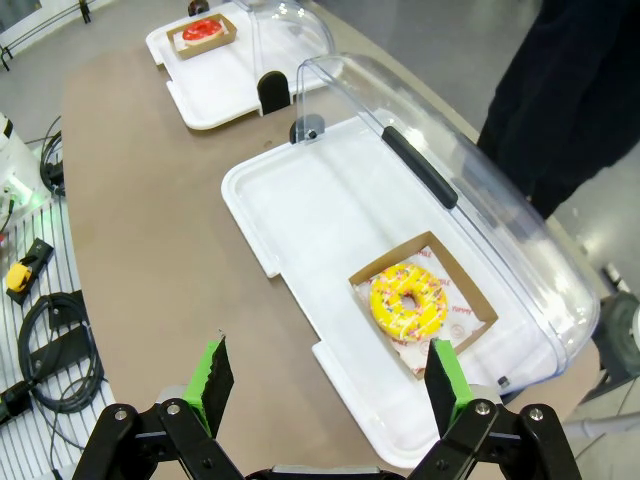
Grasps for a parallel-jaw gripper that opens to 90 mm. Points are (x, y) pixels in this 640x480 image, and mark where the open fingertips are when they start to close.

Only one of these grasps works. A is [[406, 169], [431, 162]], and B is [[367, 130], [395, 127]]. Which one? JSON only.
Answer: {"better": "A", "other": "slips"}

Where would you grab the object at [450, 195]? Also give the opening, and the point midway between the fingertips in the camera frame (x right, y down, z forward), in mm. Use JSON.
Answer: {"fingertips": [[409, 186], [451, 173]], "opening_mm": 54, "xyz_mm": [91, -56, 284]}

